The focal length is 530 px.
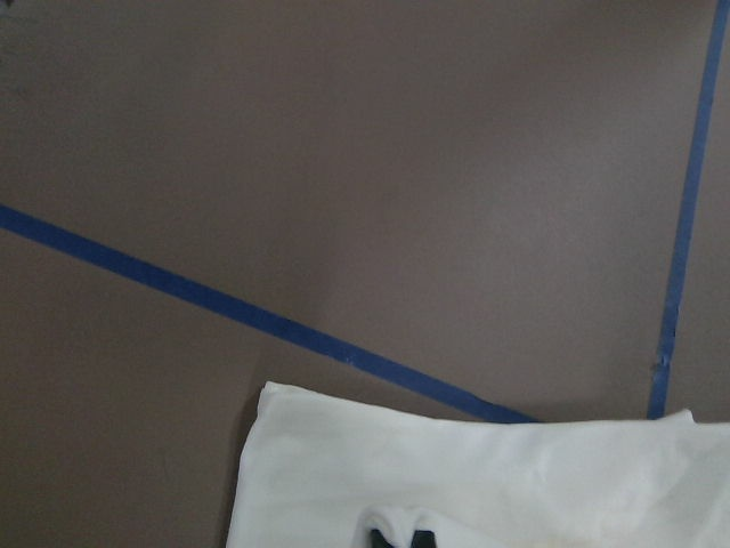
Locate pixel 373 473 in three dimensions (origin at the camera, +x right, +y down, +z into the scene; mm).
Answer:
(4, 90, 244)

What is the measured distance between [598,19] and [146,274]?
32.0 cm

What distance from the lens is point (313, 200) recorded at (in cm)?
27.9

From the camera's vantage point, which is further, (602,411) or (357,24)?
(357,24)

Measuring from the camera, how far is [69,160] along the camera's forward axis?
0.260 metres

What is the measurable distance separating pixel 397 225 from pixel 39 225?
17.5 centimetres

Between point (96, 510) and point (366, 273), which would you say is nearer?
point (96, 510)

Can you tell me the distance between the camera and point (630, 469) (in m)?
0.265

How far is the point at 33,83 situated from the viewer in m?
0.265

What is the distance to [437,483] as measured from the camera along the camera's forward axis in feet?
0.813

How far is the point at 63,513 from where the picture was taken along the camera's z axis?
0.738 ft

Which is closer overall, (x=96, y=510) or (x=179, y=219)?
(x=96, y=510)

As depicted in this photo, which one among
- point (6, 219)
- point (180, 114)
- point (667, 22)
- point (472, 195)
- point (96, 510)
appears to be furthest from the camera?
point (667, 22)

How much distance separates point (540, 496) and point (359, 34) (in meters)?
0.266

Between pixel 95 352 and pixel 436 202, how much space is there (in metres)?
0.186

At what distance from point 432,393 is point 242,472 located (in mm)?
98

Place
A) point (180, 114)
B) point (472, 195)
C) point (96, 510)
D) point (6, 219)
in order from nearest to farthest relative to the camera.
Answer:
point (96, 510) → point (6, 219) → point (180, 114) → point (472, 195)

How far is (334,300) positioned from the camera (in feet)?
0.881

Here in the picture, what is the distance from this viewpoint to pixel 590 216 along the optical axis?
31.0 centimetres

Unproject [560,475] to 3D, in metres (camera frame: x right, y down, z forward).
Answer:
(0.095, 0.096, 0.258)

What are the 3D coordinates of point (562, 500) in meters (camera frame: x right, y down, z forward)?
(0.095, 0.108, 0.256)

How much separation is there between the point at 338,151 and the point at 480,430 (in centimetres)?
16.2

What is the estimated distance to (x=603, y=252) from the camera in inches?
12.05
